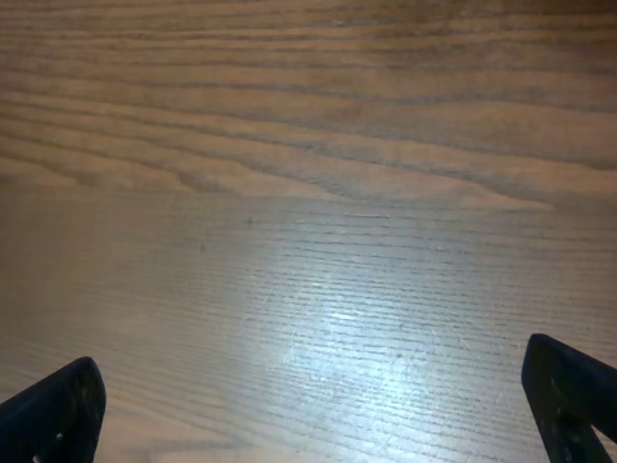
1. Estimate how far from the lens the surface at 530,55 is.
20 centimetres.
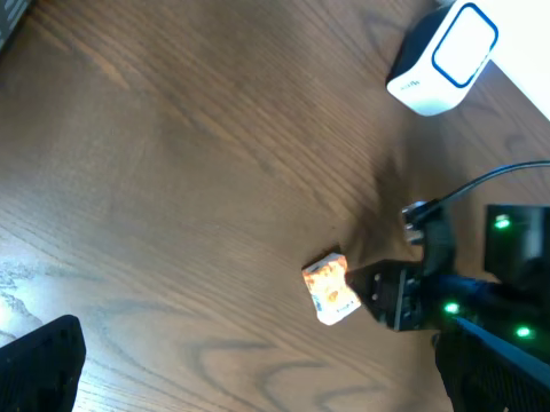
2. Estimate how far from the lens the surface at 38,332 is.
8 centimetres.
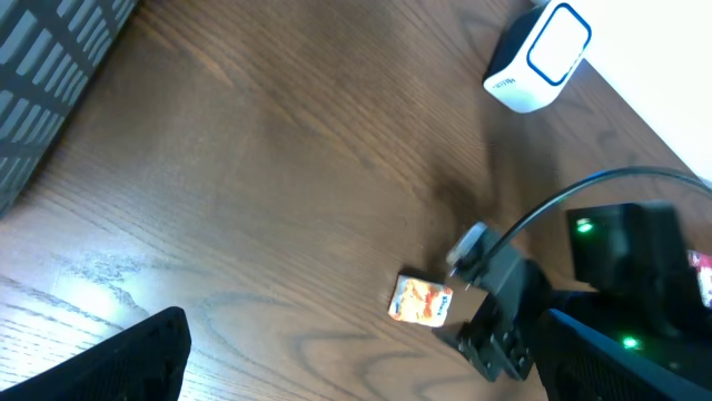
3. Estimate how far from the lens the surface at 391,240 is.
46 centimetres.
